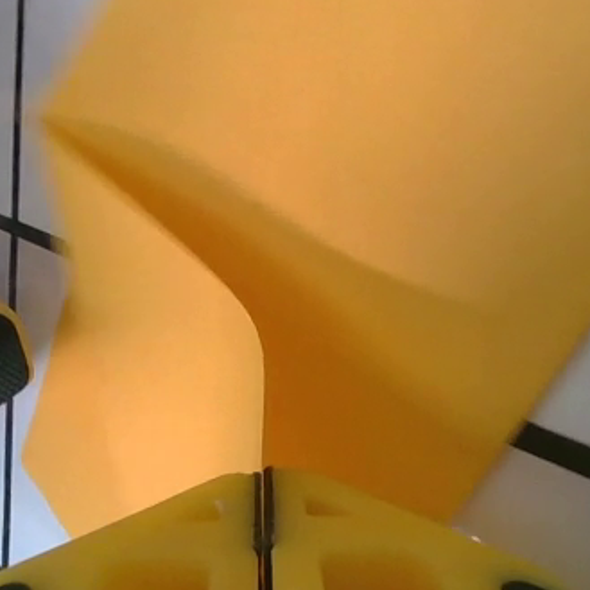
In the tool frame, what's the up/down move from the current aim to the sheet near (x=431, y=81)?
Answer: up by 0.051 m
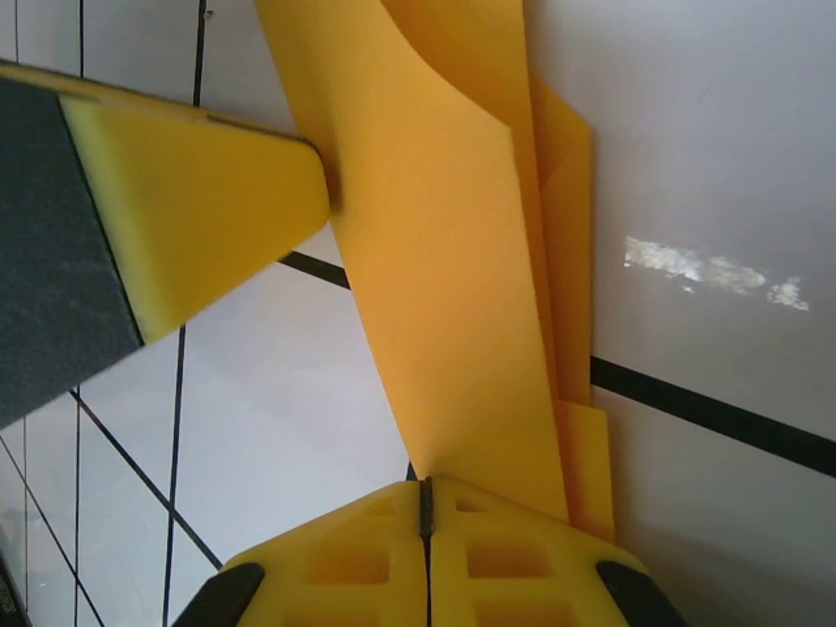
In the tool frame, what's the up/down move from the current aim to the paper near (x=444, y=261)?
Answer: up by 0.045 m
